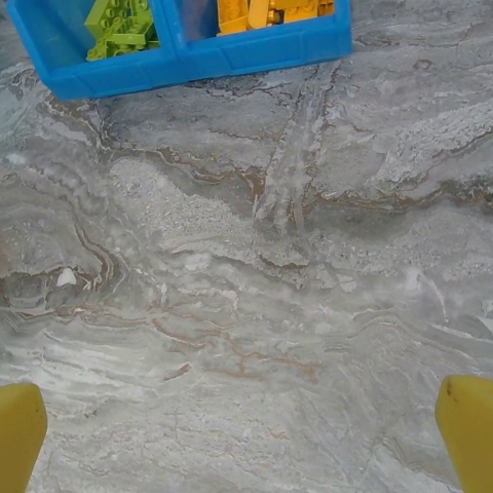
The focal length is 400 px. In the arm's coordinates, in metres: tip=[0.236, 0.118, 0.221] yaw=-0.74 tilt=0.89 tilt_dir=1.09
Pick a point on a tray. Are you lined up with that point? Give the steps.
Tray: pixel (214, 55)
Spot straight below the gripper: (334, 411)
Offset right in the picture ~ -0.066 m
Offset up in the picture ~ 0.296 m
Picture right, in the arm's axes = (cos(yaw), sin(yaw)) = (cos(-0.74), sin(-0.74)) = (0.738, -0.674)
Picture up, in the arm's axes = (-sin(yaw), cos(yaw)) = (0.674, 0.738)
Move = offset right * picture right + offset up * picture up = -0.066 * (0.738, -0.674) + 0.296 * (0.674, 0.738) = (0.151, 0.263) m
New position = tip + move = (0.236, 0.118) + (0.151, 0.263) = (0.387, 0.381) m
Distance to move = sqrt(0.151**2 + 0.263**2) = 0.303 m
Lined up (within 0.02 m)? 0.303 >= 0.02, so no
